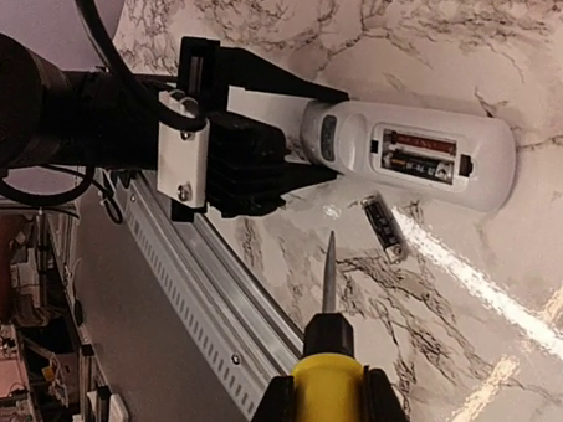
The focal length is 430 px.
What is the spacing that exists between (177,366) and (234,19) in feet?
1.261

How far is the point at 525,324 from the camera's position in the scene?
184 mm

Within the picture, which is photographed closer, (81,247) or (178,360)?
(178,360)

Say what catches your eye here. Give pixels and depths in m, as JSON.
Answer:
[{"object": "loose battery", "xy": [384, 226], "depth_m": 0.241}, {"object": "aluminium rail", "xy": [215, 303], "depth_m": 0.402}, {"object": "yellow-handled screwdriver", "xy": [328, 377], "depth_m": 0.090}, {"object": "remote", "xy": [419, 154], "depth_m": 0.204}]

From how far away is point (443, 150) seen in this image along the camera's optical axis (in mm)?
195

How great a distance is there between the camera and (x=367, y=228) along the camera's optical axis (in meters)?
0.260

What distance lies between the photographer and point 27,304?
53.37 inches

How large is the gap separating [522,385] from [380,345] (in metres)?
0.093

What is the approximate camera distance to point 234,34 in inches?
14.39

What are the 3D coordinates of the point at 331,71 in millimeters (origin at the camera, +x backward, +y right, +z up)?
(-278, 33, 94)

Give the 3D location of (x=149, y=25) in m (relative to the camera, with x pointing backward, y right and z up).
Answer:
(-0.523, -0.182, 0.246)

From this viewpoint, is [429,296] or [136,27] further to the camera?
[136,27]

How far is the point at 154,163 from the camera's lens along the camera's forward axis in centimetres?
23.4

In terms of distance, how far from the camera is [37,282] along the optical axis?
1.284 m

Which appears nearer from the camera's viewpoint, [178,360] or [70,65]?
[178,360]

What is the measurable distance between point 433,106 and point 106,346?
705 mm

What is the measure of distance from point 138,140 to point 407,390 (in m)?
0.213

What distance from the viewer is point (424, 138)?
0.663ft
